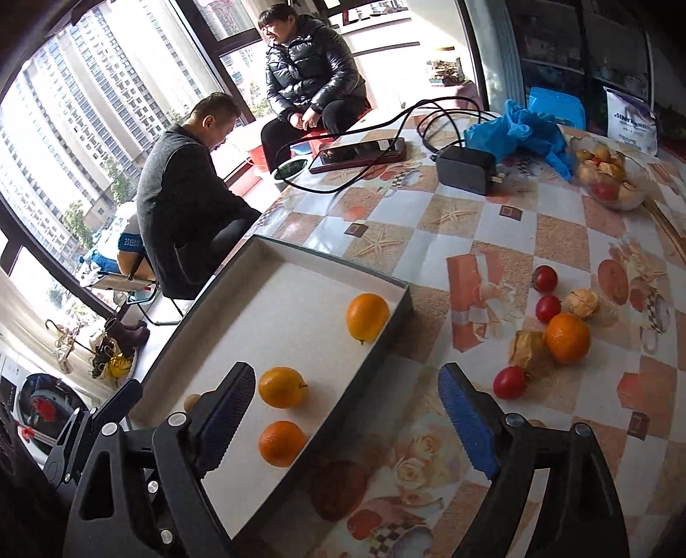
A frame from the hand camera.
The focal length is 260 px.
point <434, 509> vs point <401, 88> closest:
point <434, 509>
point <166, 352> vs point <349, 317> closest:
point <349, 317>
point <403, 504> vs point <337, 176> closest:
point <403, 504>
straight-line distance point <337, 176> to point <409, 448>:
37.2 cm
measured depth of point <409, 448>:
15.3 cm
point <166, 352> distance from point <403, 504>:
28.2 cm
